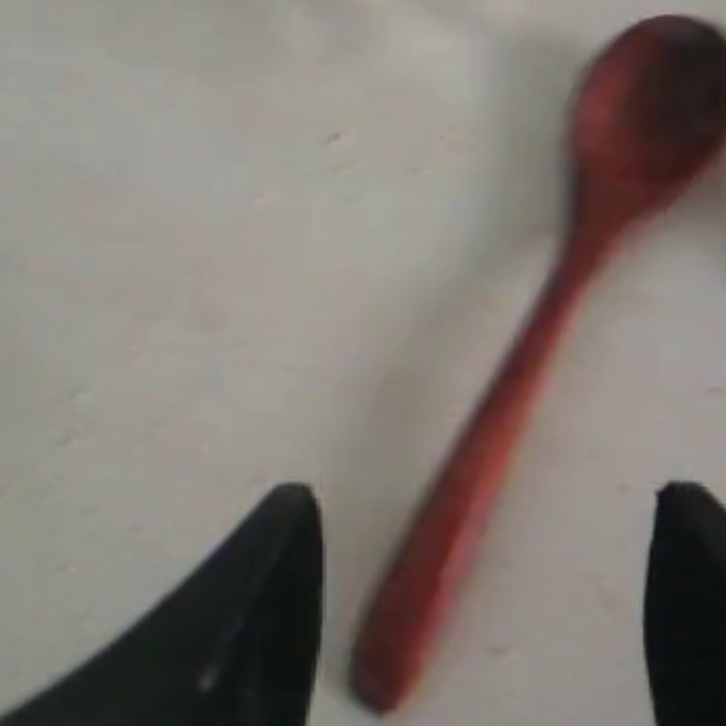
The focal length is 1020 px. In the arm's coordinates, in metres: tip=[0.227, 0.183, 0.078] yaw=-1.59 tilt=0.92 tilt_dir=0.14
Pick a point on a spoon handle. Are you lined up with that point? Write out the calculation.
Spoon handle: pixel (435, 556)
Where the gripper would land if lowered straight down: (573, 695)
Offset right in the image ~ -0.026 m
Offset up in the image ~ 0.024 m
Image right, in the arm's axes = (cos(yaw), sin(yaw)) = (cos(-1.59), sin(-1.59)) = (-0.019, -1.000)
Image up, in the arm's axes = (-sin(yaw), cos(yaw)) = (1.000, -0.019)
Move = offset right * image right + offset up * image up = -0.026 * (-0.019, -1.000) + 0.024 * (1.000, -0.019) = (0.024, 0.026) m
New position = tip + move = (0.227, 0.183) + (0.024, 0.026) = (0.251, 0.209) m
Length of the move = sqrt(0.024**2 + 0.026**2) = 0.035 m
Lined up (within 0.02 m)? 0.035 >= 0.02, so no
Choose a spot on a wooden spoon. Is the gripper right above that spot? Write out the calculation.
Wooden spoon: pixel (660, 98)
Where the gripper would land if lowered straight down: (573, 695)
Offset right in the image ~ 0.027 m
Offset up in the image ~ 0.141 m
Image right, in the arm's axes = (cos(yaw), sin(yaw)) = (cos(-1.59), sin(-1.59)) = (-0.019, -1.000)
Image up, in the arm's axes = (-sin(yaw), cos(yaw)) = (1.000, -0.019)
Move = offset right * image right + offset up * image up = 0.027 * (-0.019, -1.000) + 0.141 * (1.000, -0.019) = (0.140, -0.030) m
New position = tip + move = (0.227, 0.183) + (0.140, -0.030) = (0.367, 0.153) m
Length of the move = sqrt(0.140**2 + (-0.030)**2) = 0.143 m
Lined up (within 0.02 m)? 0.143 >= 0.02, so no
